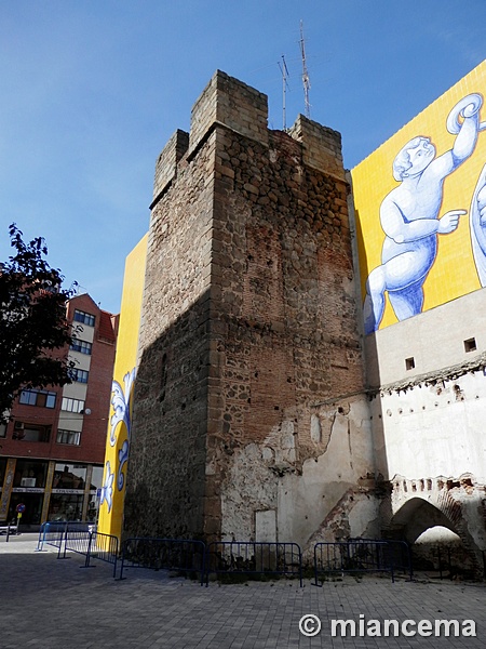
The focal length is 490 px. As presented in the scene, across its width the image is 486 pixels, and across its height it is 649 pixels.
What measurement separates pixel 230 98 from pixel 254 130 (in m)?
0.85

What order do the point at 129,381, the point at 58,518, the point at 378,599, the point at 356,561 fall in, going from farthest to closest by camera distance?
the point at 58,518, the point at 129,381, the point at 356,561, the point at 378,599

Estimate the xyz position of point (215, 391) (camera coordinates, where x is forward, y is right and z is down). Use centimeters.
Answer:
(880, -49, 119)

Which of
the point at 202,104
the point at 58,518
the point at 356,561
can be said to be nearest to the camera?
the point at 356,561

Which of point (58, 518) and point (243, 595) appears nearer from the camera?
point (243, 595)

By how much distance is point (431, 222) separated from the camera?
10.0 m

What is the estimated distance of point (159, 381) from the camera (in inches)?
439

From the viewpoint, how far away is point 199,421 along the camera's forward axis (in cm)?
879

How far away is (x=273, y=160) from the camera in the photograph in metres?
11.5

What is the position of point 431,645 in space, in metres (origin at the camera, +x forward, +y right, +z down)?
(4.62, 1.77, 3.00)

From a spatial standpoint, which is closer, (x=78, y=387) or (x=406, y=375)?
(x=406, y=375)

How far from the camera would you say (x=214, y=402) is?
8695 mm

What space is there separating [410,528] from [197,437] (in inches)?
184

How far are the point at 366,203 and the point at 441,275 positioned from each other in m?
3.28

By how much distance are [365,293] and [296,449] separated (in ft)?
13.7

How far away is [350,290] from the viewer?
38.7 ft

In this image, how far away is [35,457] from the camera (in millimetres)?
30188

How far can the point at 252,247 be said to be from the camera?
1036 centimetres

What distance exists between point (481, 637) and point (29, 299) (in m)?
8.27

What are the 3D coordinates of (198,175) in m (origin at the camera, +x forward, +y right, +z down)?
(11.25, -1.02, -3.39)

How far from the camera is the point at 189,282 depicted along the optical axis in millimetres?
10594

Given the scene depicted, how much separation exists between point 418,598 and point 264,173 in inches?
341

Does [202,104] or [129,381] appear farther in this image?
[129,381]
